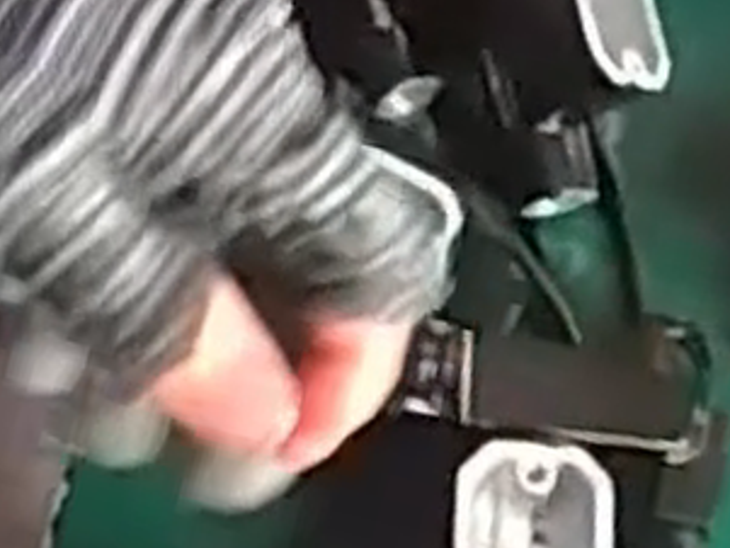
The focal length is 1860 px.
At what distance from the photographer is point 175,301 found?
0.258 meters

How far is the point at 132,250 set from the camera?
0.259 meters

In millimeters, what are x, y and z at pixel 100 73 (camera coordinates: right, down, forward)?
(-37, -28, 255)

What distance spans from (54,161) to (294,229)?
3.6 cm

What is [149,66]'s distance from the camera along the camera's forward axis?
0.845 ft

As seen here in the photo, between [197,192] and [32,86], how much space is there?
0.029 metres

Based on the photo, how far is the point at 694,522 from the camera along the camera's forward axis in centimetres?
33.8

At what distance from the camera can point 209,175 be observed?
0.261 meters

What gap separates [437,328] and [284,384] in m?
0.072

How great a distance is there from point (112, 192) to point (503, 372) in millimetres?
103

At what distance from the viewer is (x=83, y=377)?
29.9cm

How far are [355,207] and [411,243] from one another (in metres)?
0.011

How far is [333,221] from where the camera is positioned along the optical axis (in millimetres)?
263

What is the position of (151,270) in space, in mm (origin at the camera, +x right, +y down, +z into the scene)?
(-30, -1, 259)

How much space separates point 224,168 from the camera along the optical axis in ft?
0.854

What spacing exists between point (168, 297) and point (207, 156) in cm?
2.1

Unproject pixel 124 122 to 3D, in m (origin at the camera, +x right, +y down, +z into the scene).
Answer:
(-0.034, -0.021, 0.259)

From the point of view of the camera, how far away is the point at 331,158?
261 millimetres
